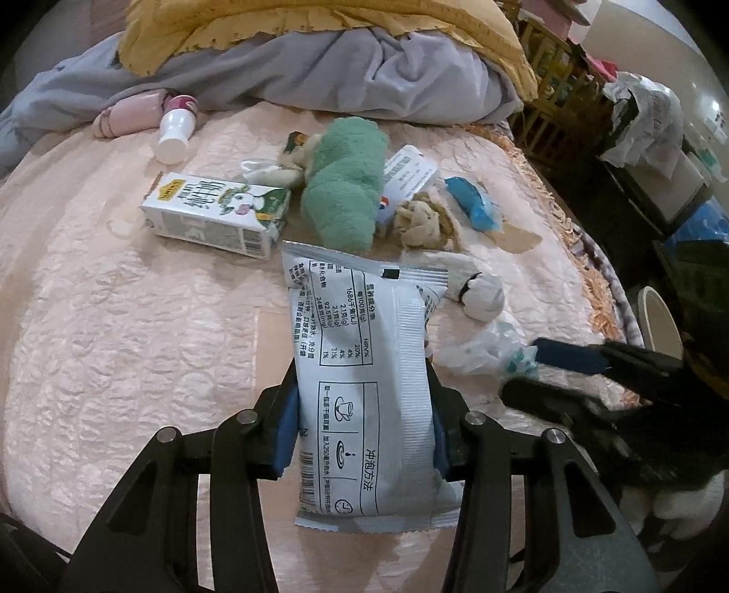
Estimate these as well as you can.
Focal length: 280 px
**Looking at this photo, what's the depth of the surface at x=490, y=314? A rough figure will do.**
Looks like 18 cm.

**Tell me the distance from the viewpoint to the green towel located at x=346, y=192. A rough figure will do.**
Around 18 cm.

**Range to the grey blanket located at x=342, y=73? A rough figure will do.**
26 cm from the camera.

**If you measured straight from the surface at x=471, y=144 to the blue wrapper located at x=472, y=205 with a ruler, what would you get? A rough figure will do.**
I get 15 cm.

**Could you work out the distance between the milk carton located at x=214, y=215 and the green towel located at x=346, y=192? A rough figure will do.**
Around 9 cm.

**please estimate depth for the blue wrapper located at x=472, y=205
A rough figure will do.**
It's about 24 cm away.

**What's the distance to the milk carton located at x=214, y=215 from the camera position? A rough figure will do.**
17 cm, roughly.

